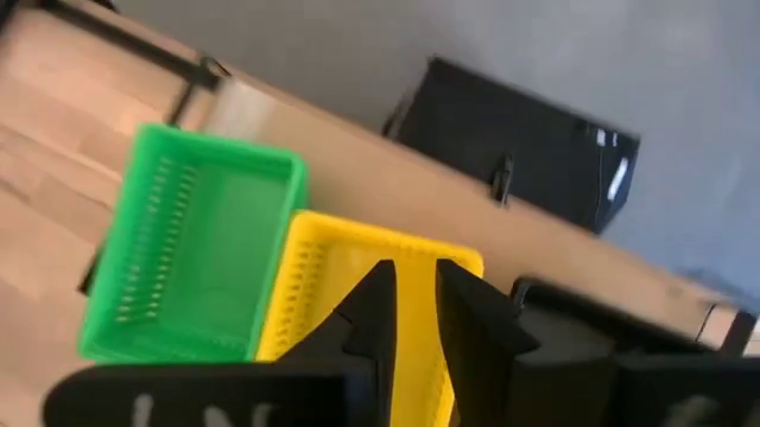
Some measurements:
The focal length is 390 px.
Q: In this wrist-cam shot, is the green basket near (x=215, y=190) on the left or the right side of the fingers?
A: left
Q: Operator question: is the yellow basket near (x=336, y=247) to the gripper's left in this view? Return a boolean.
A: true
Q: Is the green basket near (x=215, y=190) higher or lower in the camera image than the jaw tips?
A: higher
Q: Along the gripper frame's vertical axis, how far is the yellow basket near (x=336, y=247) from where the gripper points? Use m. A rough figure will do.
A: 0.06 meters down
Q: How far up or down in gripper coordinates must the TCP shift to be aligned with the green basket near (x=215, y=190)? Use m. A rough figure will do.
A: 0.03 meters down
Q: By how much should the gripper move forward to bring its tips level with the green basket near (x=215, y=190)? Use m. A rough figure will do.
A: 0.19 meters
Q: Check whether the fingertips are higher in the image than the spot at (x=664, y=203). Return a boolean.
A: false
